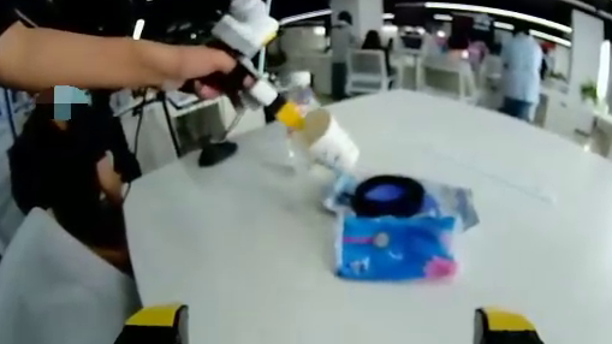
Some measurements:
Should the operator aim the camera further right or left to push the light blue shirt at (522, 52) out of the frame sooner?
Answer:
left
If the robot grabbed at the view's centre and missed the light blue shirt at (522, 52), on which side of the light blue shirt at (522, 52) did that attempt land, right or left?
Answer:
left
